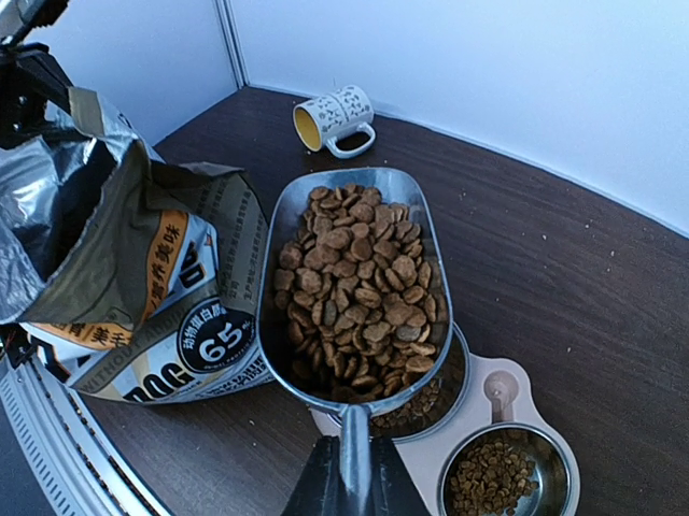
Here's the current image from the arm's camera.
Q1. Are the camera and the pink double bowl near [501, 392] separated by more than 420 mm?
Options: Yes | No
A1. No

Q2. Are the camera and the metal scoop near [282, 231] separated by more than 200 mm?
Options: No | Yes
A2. No

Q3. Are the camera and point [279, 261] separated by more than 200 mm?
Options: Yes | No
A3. No

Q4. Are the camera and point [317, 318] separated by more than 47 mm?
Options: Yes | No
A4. Yes

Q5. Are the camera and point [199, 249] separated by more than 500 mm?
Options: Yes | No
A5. No

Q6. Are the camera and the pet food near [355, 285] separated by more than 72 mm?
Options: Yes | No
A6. Yes

